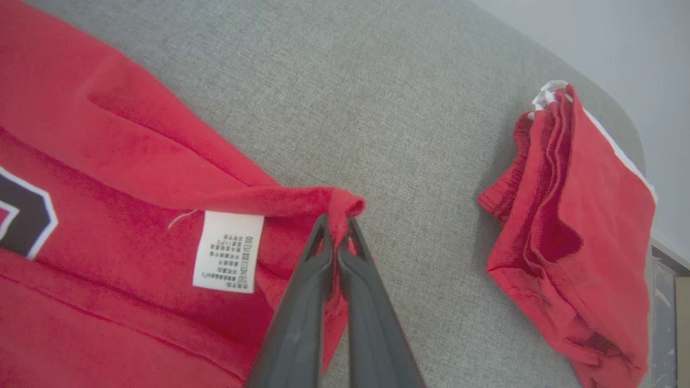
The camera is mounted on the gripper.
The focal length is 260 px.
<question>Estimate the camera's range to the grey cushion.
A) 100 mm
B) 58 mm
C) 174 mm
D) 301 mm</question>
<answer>C)</answer>
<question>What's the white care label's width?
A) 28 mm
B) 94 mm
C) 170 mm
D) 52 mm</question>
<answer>A)</answer>
